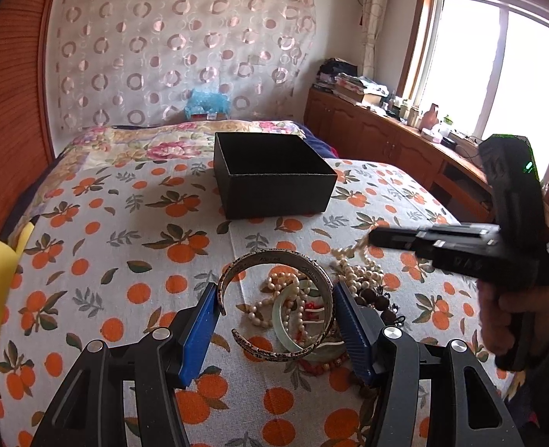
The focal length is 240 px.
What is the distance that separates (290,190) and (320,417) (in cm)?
21.7

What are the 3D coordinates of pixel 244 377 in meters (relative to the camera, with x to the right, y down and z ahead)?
(-0.021, 0.105, 0.138)

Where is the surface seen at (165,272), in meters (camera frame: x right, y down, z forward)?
(-0.096, 0.043, 0.193)

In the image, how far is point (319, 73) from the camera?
198.0 cm

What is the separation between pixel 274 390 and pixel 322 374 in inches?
1.50

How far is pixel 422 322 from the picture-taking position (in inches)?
7.52

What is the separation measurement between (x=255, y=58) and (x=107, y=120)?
54.05 inches

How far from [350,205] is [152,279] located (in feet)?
0.883

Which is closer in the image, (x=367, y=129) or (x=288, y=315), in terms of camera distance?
(x=288, y=315)

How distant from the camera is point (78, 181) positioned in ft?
0.879

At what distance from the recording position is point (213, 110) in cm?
175.7

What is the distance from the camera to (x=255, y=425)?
0.112m

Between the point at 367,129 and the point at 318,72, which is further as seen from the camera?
the point at 318,72

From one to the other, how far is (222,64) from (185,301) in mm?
2090

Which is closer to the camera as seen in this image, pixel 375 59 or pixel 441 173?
pixel 441 173

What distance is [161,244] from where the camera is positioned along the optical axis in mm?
215

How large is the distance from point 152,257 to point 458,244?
0.250m

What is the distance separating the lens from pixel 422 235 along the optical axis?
6.36 inches

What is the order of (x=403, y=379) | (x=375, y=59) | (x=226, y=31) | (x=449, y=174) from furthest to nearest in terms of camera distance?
(x=375, y=59)
(x=226, y=31)
(x=449, y=174)
(x=403, y=379)

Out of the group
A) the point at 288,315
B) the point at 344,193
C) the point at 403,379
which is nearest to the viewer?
the point at 403,379

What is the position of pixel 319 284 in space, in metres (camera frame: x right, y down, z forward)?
(0.024, 0.032, 0.121)

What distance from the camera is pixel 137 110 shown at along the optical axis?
1.601 meters

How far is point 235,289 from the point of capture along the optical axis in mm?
195
